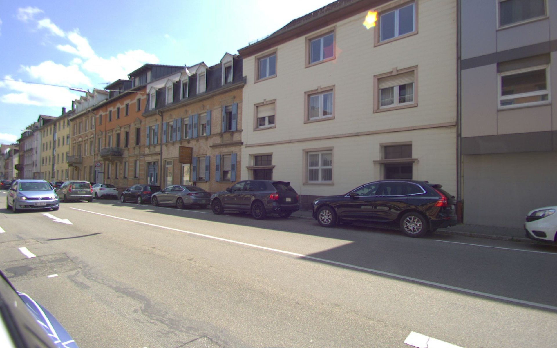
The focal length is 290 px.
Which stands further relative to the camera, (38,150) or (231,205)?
(38,150)

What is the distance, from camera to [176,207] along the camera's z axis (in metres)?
16.9

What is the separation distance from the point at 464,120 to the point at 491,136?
999 millimetres

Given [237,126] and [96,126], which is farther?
[96,126]

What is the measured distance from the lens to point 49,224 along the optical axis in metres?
10.4

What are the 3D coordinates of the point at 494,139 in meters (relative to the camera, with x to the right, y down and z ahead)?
(7.55, -1.12, 9.93)

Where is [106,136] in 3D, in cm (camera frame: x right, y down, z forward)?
(-2059, -436, 3564)

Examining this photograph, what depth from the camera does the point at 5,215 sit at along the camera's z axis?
13156mm

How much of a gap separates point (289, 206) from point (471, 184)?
22.5ft

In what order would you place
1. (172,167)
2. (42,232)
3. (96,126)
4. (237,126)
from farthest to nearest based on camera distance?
(96,126), (172,167), (237,126), (42,232)

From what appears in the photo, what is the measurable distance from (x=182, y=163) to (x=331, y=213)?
1545cm

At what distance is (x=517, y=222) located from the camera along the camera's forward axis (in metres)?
9.79

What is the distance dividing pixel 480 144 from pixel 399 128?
3.02 m

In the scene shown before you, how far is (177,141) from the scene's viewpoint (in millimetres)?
24382

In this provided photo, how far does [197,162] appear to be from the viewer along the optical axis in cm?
2254

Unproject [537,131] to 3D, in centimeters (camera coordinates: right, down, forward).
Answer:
(839, -129, 922)

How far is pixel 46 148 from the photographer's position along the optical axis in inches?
2235

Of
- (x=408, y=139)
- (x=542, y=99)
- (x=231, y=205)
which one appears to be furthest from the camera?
(x=231, y=205)

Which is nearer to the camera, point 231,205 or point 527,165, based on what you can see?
point 527,165

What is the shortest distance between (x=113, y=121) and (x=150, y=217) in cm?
2663

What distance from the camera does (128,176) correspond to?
31.0m

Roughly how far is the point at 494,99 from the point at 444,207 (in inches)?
194

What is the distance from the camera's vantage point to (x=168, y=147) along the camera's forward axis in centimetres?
2556
